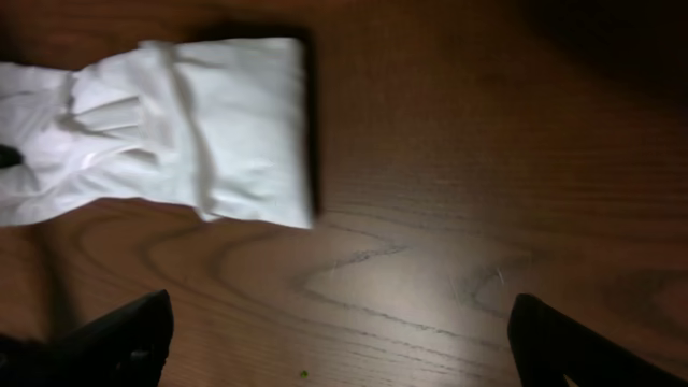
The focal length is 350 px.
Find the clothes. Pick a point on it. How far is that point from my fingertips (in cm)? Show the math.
Where the fingertips would meet: pixel (340, 320), depth ≈ 9.5 cm
Clothes: pixel (215, 128), depth ≈ 27.7 cm
Ahead = object depth − fingertip depth = 27.7 − 9.5 = 18.2 cm
Right of the fingertips ≈ -10.0 cm
Down from the fingertips ≈ -8.5 cm
Straight-line distance = √(ahead² + right² + down²) = √(18.2² + (-10.0)² + (-8.5)²) = 22.4 cm
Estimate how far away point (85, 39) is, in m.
0.363
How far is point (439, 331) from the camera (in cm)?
26.0
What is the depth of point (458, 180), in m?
0.241
